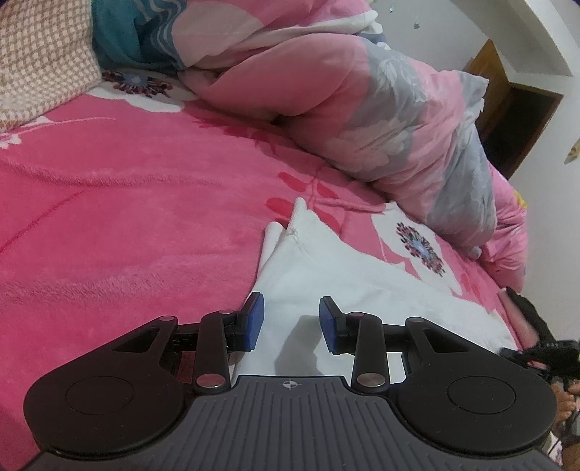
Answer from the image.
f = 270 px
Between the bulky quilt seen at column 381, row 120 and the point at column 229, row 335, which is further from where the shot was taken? The bulky quilt seen at column 381, row 120.
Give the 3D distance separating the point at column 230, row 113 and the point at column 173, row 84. Roughly 11.6 cm.
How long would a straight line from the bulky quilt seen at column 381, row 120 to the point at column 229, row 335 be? Roughly 37.6 cm.
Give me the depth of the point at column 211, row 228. Roughly 18.7 cm.
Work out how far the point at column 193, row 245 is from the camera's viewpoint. Roughly 16.4 cm.
